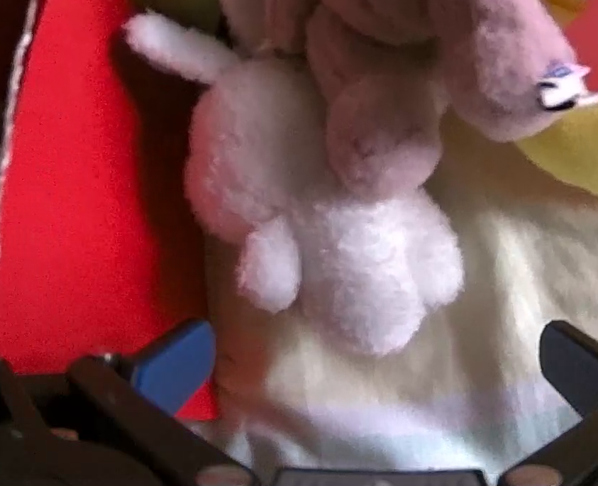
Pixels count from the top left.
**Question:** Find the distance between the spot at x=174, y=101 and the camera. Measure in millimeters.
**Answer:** ~250 millimeters

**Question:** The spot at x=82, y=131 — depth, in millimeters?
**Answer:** ~179 millimeters

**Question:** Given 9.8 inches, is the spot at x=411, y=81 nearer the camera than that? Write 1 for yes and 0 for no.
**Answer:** 1

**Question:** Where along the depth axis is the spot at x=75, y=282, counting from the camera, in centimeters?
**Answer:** ~16.3 centimeters

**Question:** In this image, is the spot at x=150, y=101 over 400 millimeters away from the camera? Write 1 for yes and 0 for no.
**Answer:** 0

